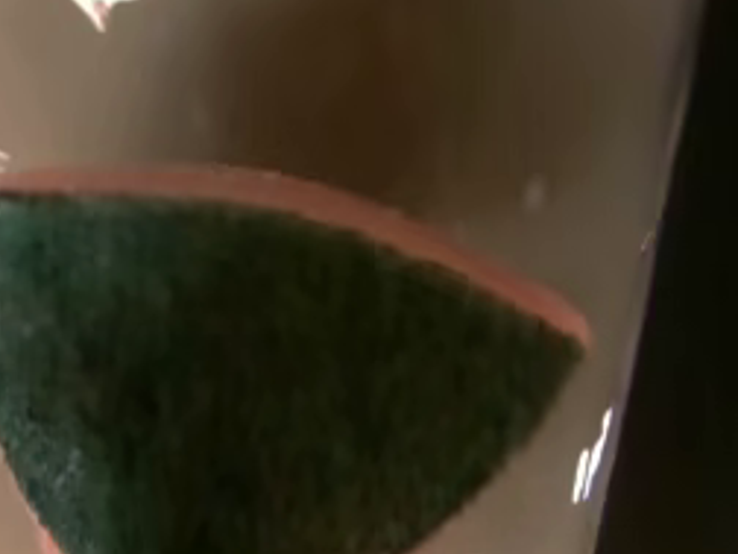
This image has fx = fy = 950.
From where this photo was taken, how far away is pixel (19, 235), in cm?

8.2 cm.

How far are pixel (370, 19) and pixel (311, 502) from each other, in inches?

3.7 in.

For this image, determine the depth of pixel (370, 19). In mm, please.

155 mm.

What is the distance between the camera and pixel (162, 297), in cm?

8.0 cm.

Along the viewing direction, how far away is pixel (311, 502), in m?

0.083 m.

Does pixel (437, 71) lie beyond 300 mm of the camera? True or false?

False.

